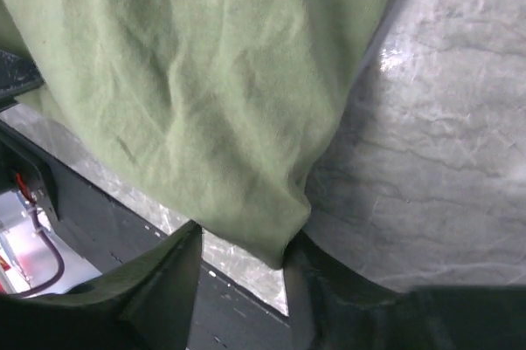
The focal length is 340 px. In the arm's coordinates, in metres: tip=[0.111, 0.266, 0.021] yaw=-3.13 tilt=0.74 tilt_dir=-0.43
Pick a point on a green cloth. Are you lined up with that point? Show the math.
Green cloth: pixel (204, 86)
Where the gripper would land if lowered vertically: (260, 213)
Error right in the picture ≈ -0.004 m
Error up in the picture ≈ 0.064 m
Picture right, in the arm's axes = (cos(yaw), sin(yaw)) = (cos(-3.13), sin(-3.13)) = (-1.000, -0.012)
Picture up, in the arm's axes = (-sin(yaw), cos(yaw)) = (0.012, -1.000)
Move = error right × picture right + error up × picture up = -0.004 × (-1.000, -0.012) + 0.064 × (0.012, -1.000) = (0.005, -0.064) m
Target = tip + move = (0.111, 0.266) + (0.005, -0.064) = (0.116, 0.202) m
Distance to move = √(0.005² + (-0.064)²) = 0.064 m
Lined up (within 0.02 m)? 0.064 ≥ 0.02, so no
